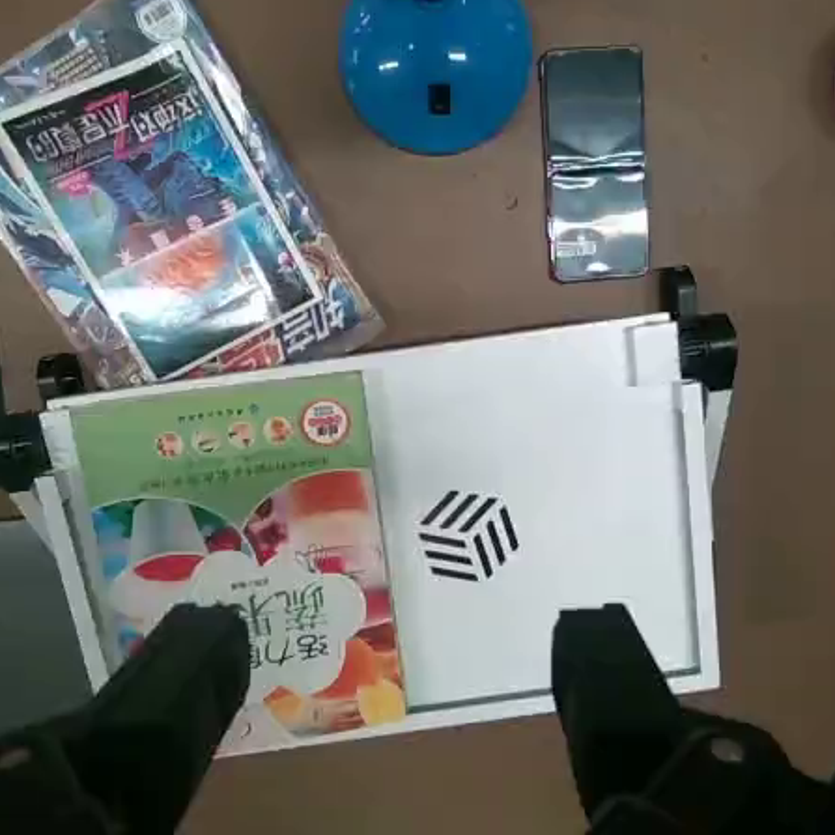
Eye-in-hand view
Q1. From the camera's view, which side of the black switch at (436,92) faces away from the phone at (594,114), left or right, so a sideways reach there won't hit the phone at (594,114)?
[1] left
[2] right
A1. [1]

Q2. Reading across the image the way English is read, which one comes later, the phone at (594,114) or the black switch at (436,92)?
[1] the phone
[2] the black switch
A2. [1]

